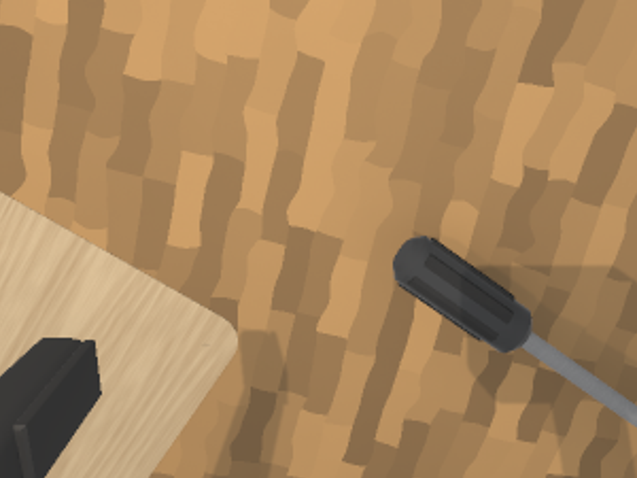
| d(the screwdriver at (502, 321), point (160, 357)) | 11 centimeters |
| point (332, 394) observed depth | 23 centimeters |
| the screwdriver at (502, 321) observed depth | 19 centimeters |
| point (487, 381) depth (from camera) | 22 centimeters |
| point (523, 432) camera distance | 23 centimeters |
